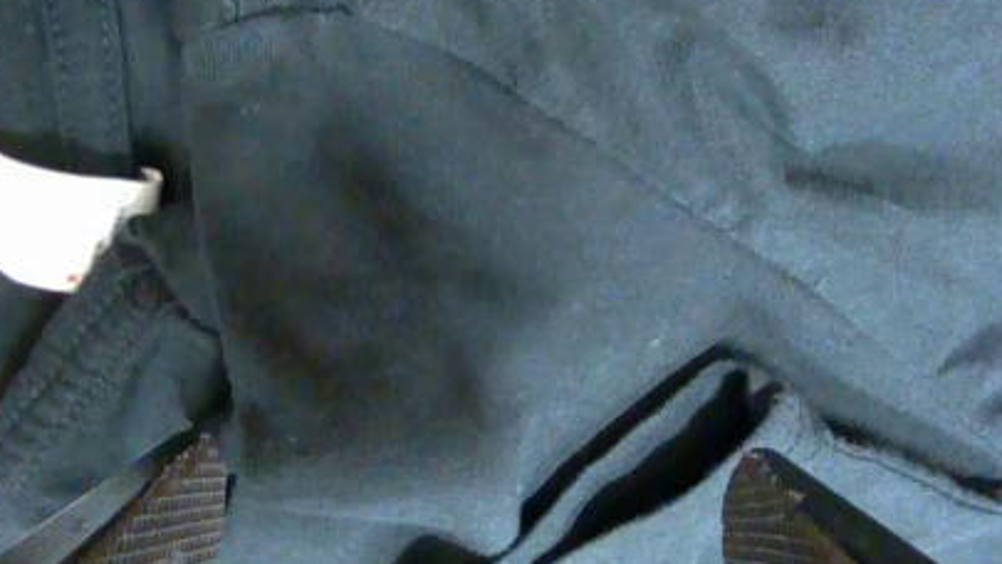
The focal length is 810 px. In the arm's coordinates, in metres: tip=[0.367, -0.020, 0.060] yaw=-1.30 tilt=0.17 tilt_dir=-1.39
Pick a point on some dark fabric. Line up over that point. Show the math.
Dark fabric: pixel (689, 95)
Going straight down, the gripper lands at: (416, 206)
Error right in the image ≈ 0.052 m
Error up in the image ≈ 0.022 m
Image right, in the arm's axes = (cos(yaw), sin(yaw)) = (cos(-1.30), sin(-1.30)) = (0.267, -0.964)
Image up, in the arm's axes = (-sin(yaw), cos(yaw)) = (0.964, 0.267)
Move = error right * image right + error up * image up = 0.052 * (0.267, -0.964) + 0.022 * (0.964, 0.267) = (0.035, -0.044) m
Target = tip + move = (0.367, -0.020) + (0.035, -0.044) = (0.402, -0.064) m
Distance to move = sqrt(0.035^2 + (-0.044)^2) = 0.056 m
Already lined up (within 0.02 m)? 0.056 >= 0.02, so no
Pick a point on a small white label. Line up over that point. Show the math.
Small white label: pixel (40, 216)
Going straight down, the gripper lands at: (416, 206)
Error right in the image ≈ -0.068 m
Error up in the image ≈ 0.003 m
Image right, in the arm's axes = (cos(yaw), sin(yaw)) = (cos(-1.30), sin(-1.30)) = (0.267, -0.964)
Image up, in the arm's axes = (-sin(yaw), cos(yaw)) = (0.964, 0.267)
Move = error right * image right + error up * image up = -0.068 * (0.267, -0.964) + 0.003 * (0.964, 0.267) = (-0.015, 0.066) m
Target = tip + move = (0.367, -0.020) + (-0.015, 0.066) = (0.352, 0.046) m
Distance to move = sqrt((-0.015)^2 + 0.066^2) = 0.068 m
Already lined up (within 0.02 m)? 0.068 >= 0.02, so no
